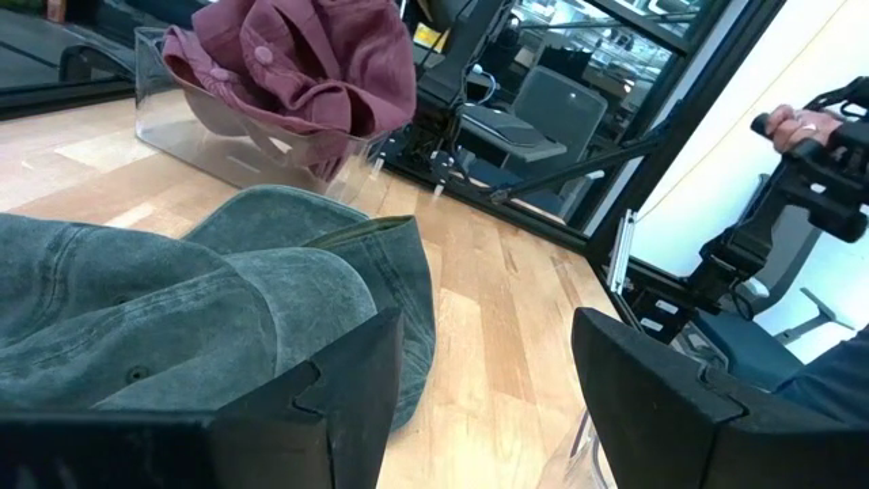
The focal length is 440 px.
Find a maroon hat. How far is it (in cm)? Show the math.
Position in the image: (303, 61)
Opposite edges: (169, 69), (413, 69)
Span in the image = 413 - 169 = 244 px
Actual span ≈ 24.1 cm
Depth = focal length * actual span / span in the image = 440 * 24.1 / 244 = 43.5 cm
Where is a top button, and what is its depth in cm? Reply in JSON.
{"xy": [264, 55], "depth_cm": 43.6}
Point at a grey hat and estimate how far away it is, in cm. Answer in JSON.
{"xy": [158, 323], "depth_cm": 23.5}
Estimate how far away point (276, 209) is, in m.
0.37
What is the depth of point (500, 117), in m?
1.37
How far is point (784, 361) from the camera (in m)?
1.88
